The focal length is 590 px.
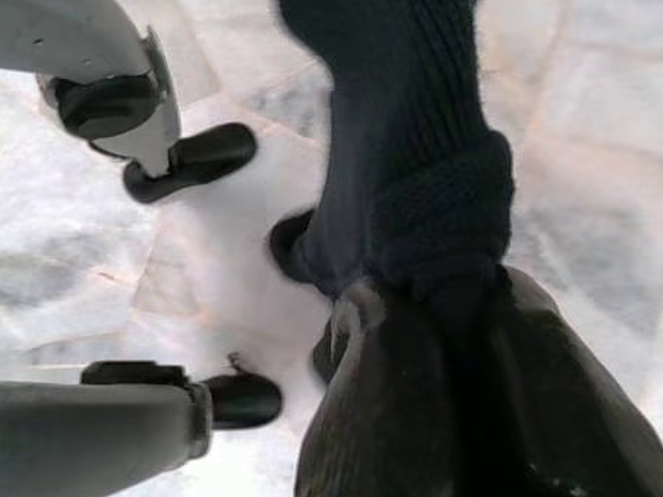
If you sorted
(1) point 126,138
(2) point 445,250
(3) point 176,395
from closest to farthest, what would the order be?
1. (2) point 445,250
2. (3) point 176,395
3. (1) point 126,138

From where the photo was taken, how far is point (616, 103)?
2.701ft

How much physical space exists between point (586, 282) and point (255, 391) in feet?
1.52

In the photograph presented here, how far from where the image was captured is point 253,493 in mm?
758

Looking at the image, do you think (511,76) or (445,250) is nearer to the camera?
(445,250)

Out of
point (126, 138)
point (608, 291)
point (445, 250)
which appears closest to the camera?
point (445, 250)

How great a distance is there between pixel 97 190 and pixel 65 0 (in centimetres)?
50.8

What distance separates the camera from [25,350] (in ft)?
2.67

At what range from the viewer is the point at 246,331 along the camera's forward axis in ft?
2.58

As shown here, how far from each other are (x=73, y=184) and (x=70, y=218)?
48 millimetres

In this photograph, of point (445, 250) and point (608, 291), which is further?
point (608, 291)

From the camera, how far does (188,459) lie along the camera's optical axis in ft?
1.43

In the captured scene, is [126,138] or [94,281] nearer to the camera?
[126,138]

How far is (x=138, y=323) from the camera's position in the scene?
2.636 feet

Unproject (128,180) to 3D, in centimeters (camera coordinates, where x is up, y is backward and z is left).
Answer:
(9.1, -81.1, 27.2)

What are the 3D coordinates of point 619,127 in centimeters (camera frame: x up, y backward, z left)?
(17.0, -81.7, -40.5)

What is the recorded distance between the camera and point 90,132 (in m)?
0.48

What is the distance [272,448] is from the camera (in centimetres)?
76.4

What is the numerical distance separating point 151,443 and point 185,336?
425 mm

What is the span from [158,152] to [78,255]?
0.841ft

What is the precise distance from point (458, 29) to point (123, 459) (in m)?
0.34

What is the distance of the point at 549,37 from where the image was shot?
845mm

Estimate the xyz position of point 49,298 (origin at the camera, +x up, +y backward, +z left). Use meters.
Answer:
(-0.070, -0.823, 0.385)
